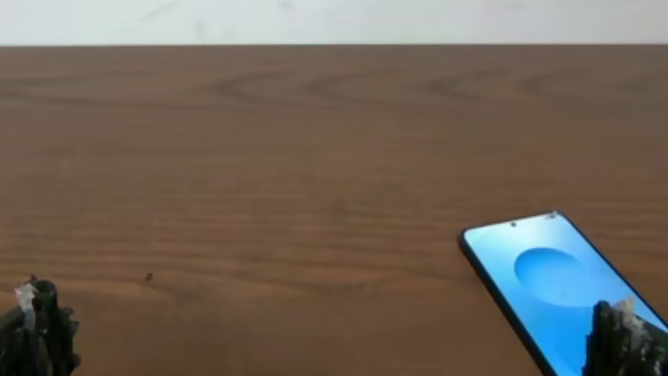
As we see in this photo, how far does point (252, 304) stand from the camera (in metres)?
0.319

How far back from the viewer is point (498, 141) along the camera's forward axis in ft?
1.510

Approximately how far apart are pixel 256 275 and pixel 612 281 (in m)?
0.200

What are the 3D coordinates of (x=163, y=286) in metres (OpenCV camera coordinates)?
(-0.095, 0.054, 0.326)

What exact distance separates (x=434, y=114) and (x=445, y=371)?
0.256 meters

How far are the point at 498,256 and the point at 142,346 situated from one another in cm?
20.1

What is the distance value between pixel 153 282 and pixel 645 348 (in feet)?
0.933

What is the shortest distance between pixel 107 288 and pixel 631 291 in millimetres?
290

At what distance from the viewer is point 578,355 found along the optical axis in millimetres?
287

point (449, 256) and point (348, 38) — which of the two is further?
point (348, 38)

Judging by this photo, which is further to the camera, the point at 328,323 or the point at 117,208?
the point at 117,208

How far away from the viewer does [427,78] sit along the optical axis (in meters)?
0.546

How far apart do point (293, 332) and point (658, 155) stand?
32.9cm

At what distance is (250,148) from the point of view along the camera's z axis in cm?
44.1

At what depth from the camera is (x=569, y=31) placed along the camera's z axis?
24.48 inches

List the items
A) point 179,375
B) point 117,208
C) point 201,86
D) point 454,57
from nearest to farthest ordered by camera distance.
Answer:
point 179,375 < point 117,208 < point 201,86 < point 454,57

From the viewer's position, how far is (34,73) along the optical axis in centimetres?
53.0

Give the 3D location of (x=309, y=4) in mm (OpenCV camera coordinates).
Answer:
(-26, -189, 580)

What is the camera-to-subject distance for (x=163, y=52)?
22.65 inches

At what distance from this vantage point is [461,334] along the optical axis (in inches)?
12.08

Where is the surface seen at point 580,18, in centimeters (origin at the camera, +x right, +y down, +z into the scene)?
(26.9, -18.5, 61.4)

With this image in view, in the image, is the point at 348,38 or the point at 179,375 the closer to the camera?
the point at 179,375

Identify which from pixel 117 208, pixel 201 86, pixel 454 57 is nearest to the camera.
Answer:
pixel 117 208
